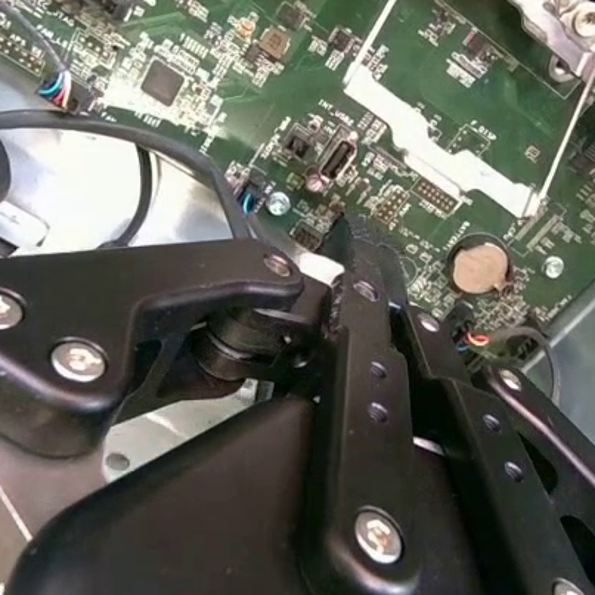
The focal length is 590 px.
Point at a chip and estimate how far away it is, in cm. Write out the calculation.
Location: (164, 83)
Opposite edges: (147, 73), (178, 92)
Span in pixels = √((178 - 147)² + (92 - 73)²) = 36 px
Actual span ≈ 1.1 cm
Depth = focal length × actual span / span in pixels = 590 × 1.1 / 36 = 18.0 cm
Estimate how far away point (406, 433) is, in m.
0.08
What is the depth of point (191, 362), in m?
0.11
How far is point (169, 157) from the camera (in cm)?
18.7
